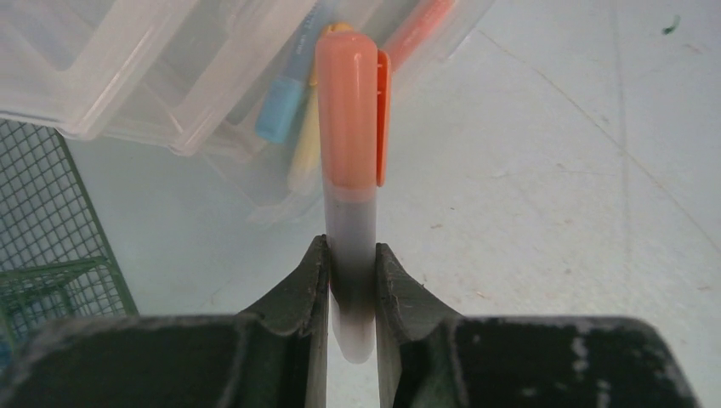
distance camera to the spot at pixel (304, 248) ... 28.3 centimetres
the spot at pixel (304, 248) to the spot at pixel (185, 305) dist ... 12.1 centimetres
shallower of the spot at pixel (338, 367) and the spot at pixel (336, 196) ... The spot at pixel (336, 196)
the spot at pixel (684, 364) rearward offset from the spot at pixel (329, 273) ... 12.1 centimetres
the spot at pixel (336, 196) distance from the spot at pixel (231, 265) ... 21.7 centimetres
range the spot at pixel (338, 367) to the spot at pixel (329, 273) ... 20.3 centimetres
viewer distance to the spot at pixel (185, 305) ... 31.0 centimetres
